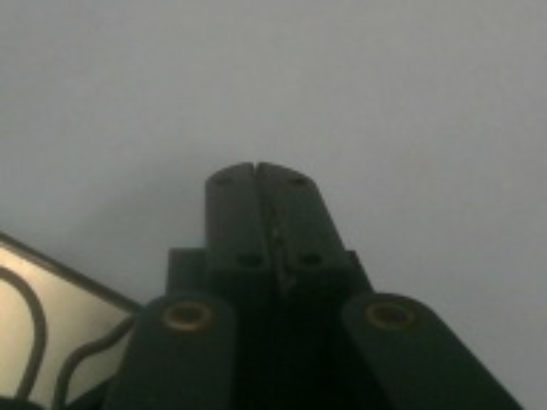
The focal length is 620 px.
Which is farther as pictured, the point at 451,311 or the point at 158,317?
the point at 451,311

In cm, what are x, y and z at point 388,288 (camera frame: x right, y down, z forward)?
(2.1, 1.6, 12.2)

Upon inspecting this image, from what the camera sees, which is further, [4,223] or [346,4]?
[346,4]

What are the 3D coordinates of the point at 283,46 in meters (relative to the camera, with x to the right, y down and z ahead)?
(0.002, -0.034, 0.133)

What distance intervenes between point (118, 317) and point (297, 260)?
0.110 ft

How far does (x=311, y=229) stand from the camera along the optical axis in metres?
0.082

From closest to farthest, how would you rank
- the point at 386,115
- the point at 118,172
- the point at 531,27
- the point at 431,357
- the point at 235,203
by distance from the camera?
1. the point at 431,357
2. the point at 235,203
3. the point at 118,172
4. the point at 386,115
5. the point at 531,27

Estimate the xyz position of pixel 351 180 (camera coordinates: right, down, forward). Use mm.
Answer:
(15, -5, 127)

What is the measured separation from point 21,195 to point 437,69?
0.093m

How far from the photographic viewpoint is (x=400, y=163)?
13.2 cm

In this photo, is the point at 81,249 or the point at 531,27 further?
the point at 531,27

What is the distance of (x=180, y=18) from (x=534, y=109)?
0.268 ft

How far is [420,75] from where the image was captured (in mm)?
141

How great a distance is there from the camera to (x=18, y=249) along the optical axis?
102 mm

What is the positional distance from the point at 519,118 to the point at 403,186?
1.39 inches

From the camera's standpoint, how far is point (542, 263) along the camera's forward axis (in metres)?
0.134

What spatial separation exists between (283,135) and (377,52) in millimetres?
32

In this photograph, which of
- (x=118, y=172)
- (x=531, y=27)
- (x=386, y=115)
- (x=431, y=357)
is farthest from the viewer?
(x=531, y=27)

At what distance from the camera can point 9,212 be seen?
0.105 metres

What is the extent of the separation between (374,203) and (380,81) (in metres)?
0.029

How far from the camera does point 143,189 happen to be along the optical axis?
11.3 centimetres

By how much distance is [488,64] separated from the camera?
147 mm

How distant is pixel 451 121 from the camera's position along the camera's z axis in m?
0.139
